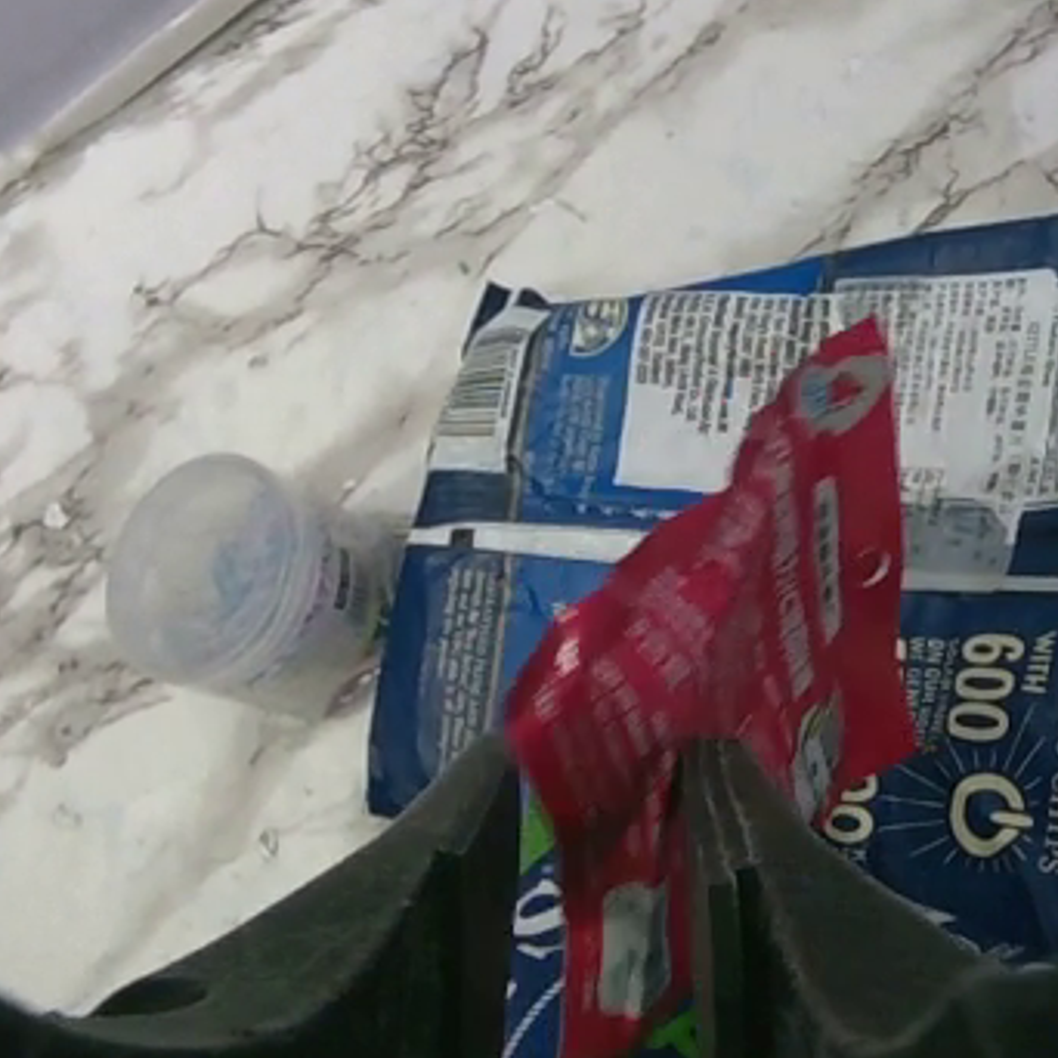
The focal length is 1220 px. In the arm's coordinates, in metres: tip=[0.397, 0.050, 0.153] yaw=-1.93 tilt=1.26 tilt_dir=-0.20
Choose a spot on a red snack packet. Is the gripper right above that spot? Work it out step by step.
Red snack packet: pixel (747, 620)
Going straight down, the gripper lands at: (602, 758)
Offset right in the image ≈ 0.014 m
Offset up in the image ≈ 0.019 m
Image right, in the arm's axes = (cos(yaw), sin(yaw)) = (cos(-1.93), sin(-1.93)) = (-0.352, -0.936)
Image up, in the arm's axes = (-sin(yaw), cos(yaw)) = (0.936, -0.352)
Move = offset right · image right + offset up · image up = 0.014 · (-0.352, -0.936) + 0.019 · (0.936, -0.352) = (0.013, -0.020) m
Target = tip + move = (0.397, 0.050) + (0.013, -0.020) = (0.410, 0.030) m
Length of the move = √(0.013² + (-0.020)²) = 0.024 m
Lined up (within 0.02 m)? 0.024 ≥ 0.02, so no
